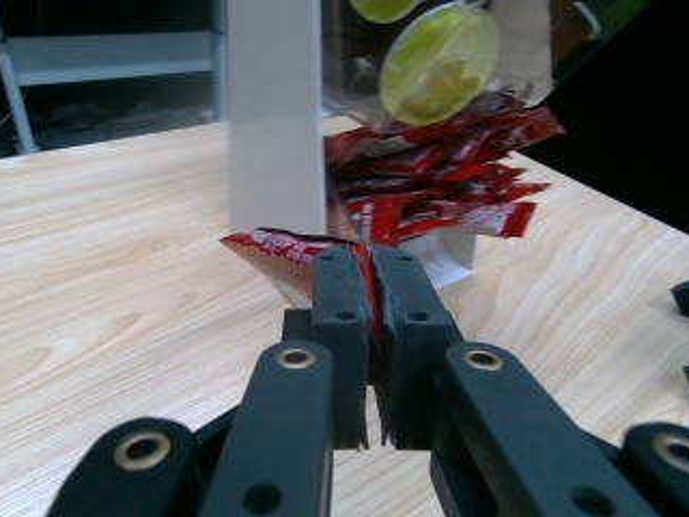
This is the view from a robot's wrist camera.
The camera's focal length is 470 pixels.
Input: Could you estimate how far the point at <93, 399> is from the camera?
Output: About 22.4 centimetres from the camera.
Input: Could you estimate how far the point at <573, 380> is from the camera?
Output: About 28.7 centimetres from the camera.
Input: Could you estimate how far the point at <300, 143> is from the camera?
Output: About 23.8 centimetres from the camera.
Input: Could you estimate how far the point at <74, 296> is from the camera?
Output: About 27.5 centimetres from the camera.
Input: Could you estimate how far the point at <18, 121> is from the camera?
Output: About 142.9 centimetres from the camera.
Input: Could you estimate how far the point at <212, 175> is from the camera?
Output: About 41.0 centimetres from the camera.
